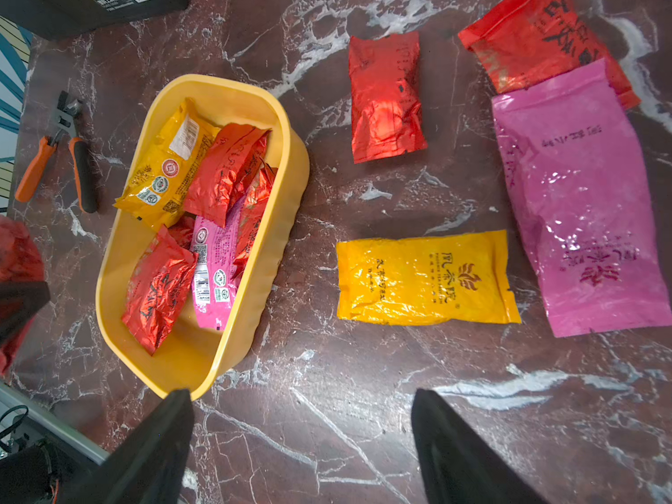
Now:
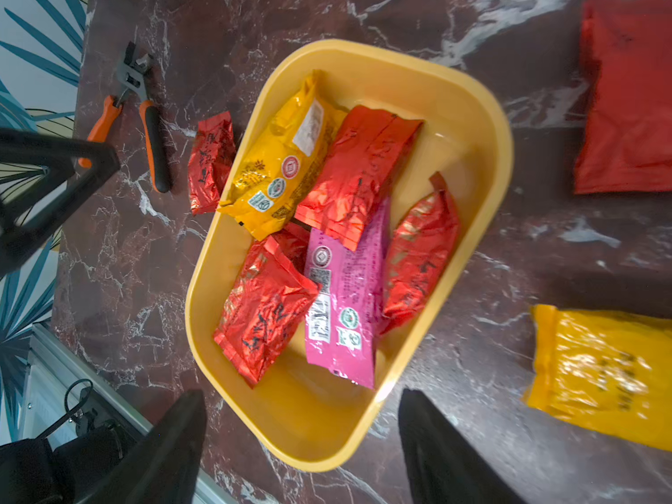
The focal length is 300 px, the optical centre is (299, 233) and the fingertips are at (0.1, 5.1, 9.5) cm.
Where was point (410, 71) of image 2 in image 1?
[237, 91]
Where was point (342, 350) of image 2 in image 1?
[219, 307]
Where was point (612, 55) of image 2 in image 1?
[358, 73]
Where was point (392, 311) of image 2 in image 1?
[239, 259]
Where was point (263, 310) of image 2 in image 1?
[154, 281]
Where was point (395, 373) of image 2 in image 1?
[238, 303]
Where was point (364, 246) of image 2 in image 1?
[230, 222]
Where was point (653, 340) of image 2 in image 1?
[390, 247]
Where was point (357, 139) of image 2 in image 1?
[223, 145]
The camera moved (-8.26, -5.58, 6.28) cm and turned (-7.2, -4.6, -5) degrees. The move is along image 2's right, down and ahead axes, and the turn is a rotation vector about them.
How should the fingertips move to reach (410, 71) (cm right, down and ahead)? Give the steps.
Same point in image 1: (237, 91)
Lens distortion: small
Corrected for the turn = (237, 91) rotated by (7.2, 4.6, 5) degrees = (273, 40)
Parallax in x = 273 - 410 = -137 px
Pixels from centre = 273 - 299 = -26 px
Depth = (focal length · move right - pixels from centre · move ahead) / parallax = (300 · (-8.26) - (-26) · 6.28) / (-137) = (-2478 - (-163.28)) / (-137) = -2314.72 / (-137) = 16.9 cm
Right of the camera ≈ 6.2 cm
Down from the camera ≈ -8.5 cm
Offset = (right, down, depth) - fingertips = (6.2, -8.5, 16.9) - (0.1, 5.1, 9.5) = (6.1, -13.6, 7.4) cm
Between the fingers? no
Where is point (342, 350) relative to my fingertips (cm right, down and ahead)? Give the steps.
Same point in image 1: (219, 307)
Lens distortion: small
Corrected for the turn = (219, 307) rotated by (7.2, 4.6, 5) degrees = (241, 261)
Parallax in x = 241 - 342 = -101 px
Pixels from centre = 241 - 299 = -58 px
Depth = (focal length · move right - pixels from centre · move ahead) / parallax = (300 · (-8.26) - (-58) · 6.28) / (-101) = (-2478 - (-364.24)) / (-101) = -2113.76 / (-101) = 20.9 cm
Right of the camera ≈ 3.0 cm
Down from the camera ≈ 7.7 cm
Offset = (right, down, depth) - fingertips = (3.0, 7.7, 20.9) - (0.1, 5.1, 9.5) = (2.9, 2.6, 11.4) cm
Between the fingers? no
